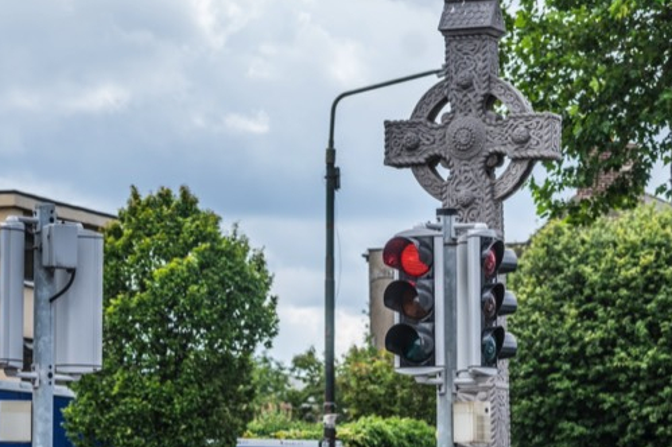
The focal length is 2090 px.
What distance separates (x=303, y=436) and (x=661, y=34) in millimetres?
32581

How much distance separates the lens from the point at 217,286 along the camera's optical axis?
38007 millimetres

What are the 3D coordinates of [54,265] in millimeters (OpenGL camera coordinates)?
(-1638, -252, -12403)

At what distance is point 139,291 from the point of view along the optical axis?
38.3 meters

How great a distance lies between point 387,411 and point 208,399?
28.9m

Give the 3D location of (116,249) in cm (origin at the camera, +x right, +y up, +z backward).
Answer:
(-399, -49, -3871)

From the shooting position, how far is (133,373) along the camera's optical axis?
37.1 metres

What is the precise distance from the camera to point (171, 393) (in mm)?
36746

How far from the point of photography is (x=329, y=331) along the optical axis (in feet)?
131

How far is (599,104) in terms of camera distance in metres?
29.3

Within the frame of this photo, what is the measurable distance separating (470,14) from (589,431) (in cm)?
4258

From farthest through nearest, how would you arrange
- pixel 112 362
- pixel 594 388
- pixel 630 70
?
pixel 594 388 > pixel 112 362 > pixel 630 70

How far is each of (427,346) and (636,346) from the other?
46.3 metres

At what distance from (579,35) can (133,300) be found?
11851mm

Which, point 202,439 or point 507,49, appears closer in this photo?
point 507,49

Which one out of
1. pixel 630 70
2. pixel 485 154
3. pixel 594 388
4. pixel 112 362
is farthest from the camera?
pixel 594 388

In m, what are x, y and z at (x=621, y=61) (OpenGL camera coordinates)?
(3.97, 2.26, -29.02)

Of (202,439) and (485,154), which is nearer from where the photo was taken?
(485,154)

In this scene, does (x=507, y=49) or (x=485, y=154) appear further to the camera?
(x=507, y=49)

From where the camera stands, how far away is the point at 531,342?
58185 mm

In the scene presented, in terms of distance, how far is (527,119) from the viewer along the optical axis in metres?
16.1

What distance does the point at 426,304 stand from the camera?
478 inches

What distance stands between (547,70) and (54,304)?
17.9 metres
